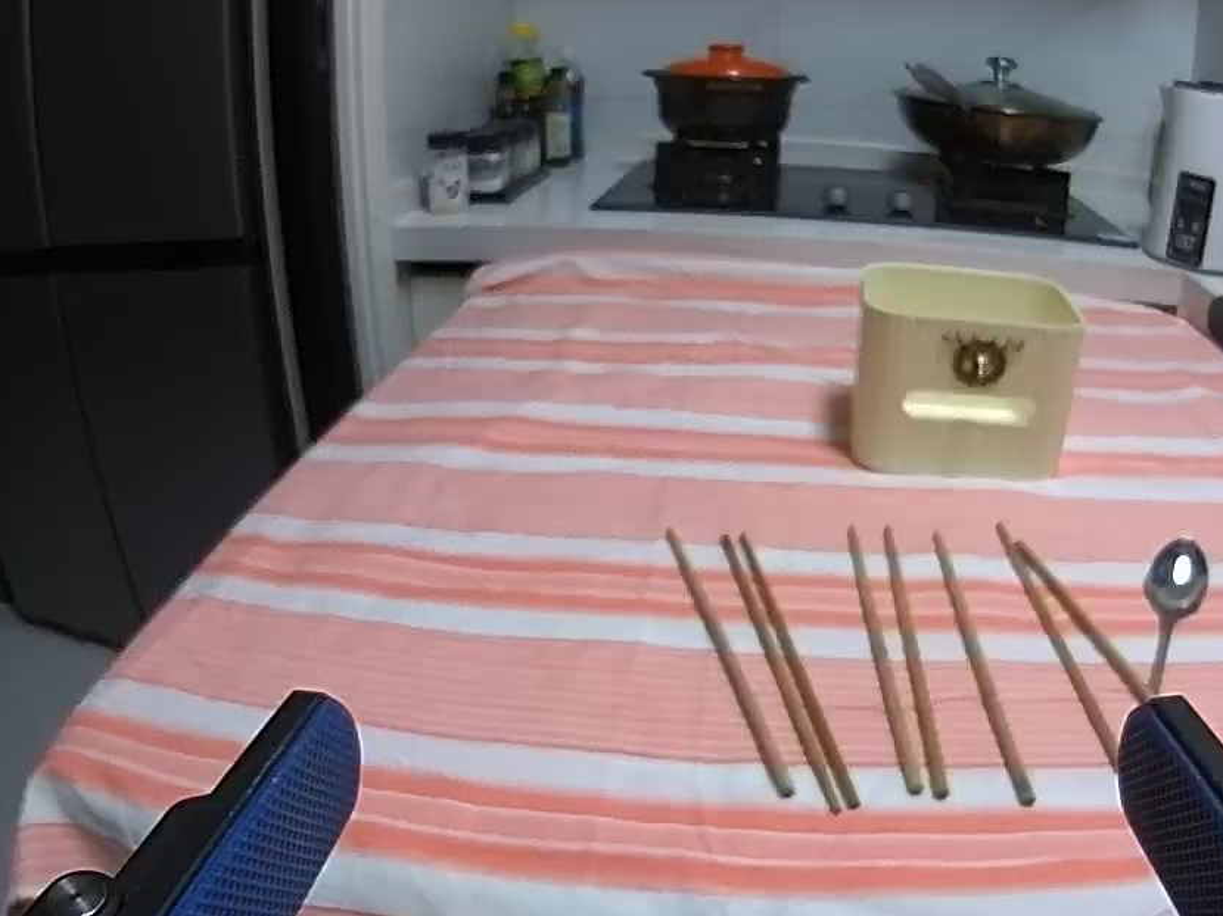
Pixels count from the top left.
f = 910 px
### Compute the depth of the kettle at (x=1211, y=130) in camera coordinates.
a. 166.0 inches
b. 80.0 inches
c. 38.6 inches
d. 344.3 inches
c. 38.6 inches

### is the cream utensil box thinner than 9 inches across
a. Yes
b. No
a. Yes

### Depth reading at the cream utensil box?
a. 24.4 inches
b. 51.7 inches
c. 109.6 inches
a. 24.4 inches

